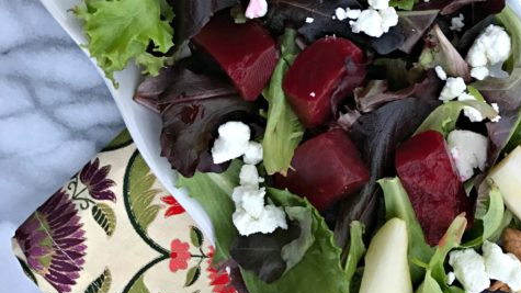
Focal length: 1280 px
- est. distance the green lettuce leaf seen at column 281, row 114 to the pickled beet cube seen at column 430, row 182: 6.5 cm
- the pickled beet cube seen at column 430, row 182 long side: 4.2 cm
